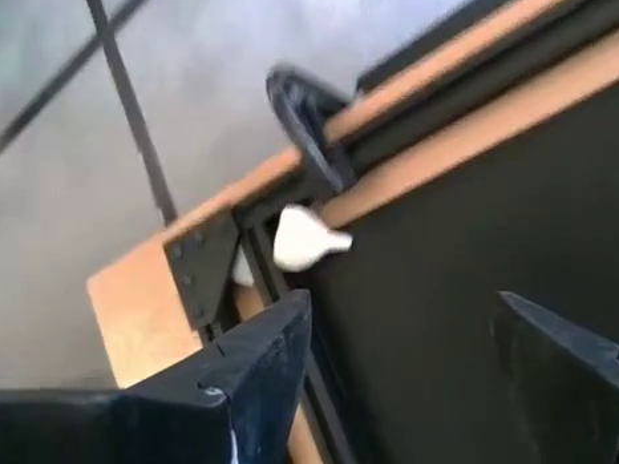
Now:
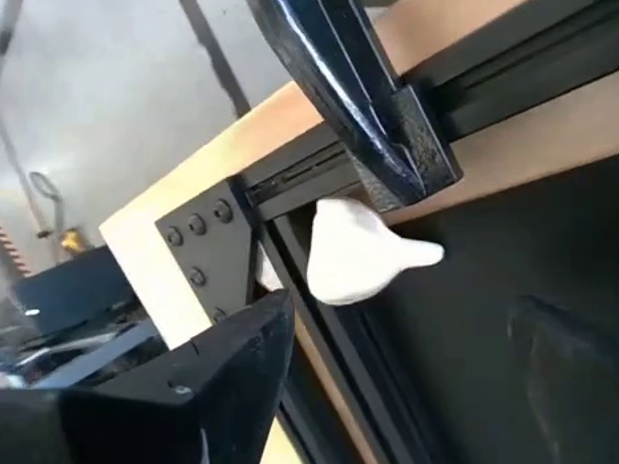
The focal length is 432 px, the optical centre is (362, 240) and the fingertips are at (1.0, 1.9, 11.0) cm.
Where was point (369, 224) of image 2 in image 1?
[312, 218]
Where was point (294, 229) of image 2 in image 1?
[266, 231]
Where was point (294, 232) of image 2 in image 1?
[265, 233]
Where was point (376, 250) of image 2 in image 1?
[314, 234]
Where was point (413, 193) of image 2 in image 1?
[336, 190]
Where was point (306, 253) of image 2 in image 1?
[272, 246]
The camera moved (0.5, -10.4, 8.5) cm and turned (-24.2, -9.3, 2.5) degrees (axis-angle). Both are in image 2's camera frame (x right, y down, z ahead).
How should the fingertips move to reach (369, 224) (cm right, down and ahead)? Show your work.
Same point in image 1: (312, 218)
Lens distortion: small
Without the rotation = (312, 218) rotated by (24.2, 9.3, -2.5) degrees = (376, 20)
Parallax in y = 20 − 224 = -204 px
Pixels from centre = 20 − 240 = -220 px
Depth = (focal length × move down − pixels from centre × move ahead) / parallax = (432 × (-10.4) − (-220) × 8.5) / (-204) = (-4492.8 − (-1870)) / (-204) = -2622.8 / (-204) = 12.9 cm
Right of the camera = (x − centre x) × depth / focal length = (369 − 362) × 12.9 / 432 = 0.2 cm
Down from the camera = (y − centre y) × depth / focal length = (224 − 240) × 12.9 / 432 = -0.5 cm
From the fingertips = (right, down, depth) − fingertips = (0.2, -0.5, 12.9) − (1.0, 1.9, 11.0) = (-0.8, -2.4, 1.9) cm
Would closing now pinch that exact spot? no
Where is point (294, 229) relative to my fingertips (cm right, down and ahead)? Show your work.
Same point in image 1: (266, 231)
Lens distortion: small
Without the rotation = (266, 231) rotated by (24.2, 9.3, -2.5) degrees = (328, 40)
Parallax in y = 40 − 229 = -189 px
Pixels from centre = 40 − 240 = -200 px
Depth = (focal length × move down − pixels from centre × move ahead) / parallax = (432 × (-10.4) − (-200) × 8.5) / (-189) = (-4492.8 − (-1700)) / (-189) = -2792.8 / (-189) = 14.8 cm
Right of the camera = (x − centre x) × depth / focal length = (294 − 362) × 14.8 / 432 = -2.3 cm
Down from the camera = (y − centre y) × depth / focal length = (229 − 240) × 14.8 / 432 = -0.4 cm
From the fingertips = (right, down, depth) − fingertips = (-2.3, -0.4, 14.8) − (1.0, 1.9, 11.0) = (-3.3, -2.3, 3.8) cm
Would closing now pinch that exact spot? no
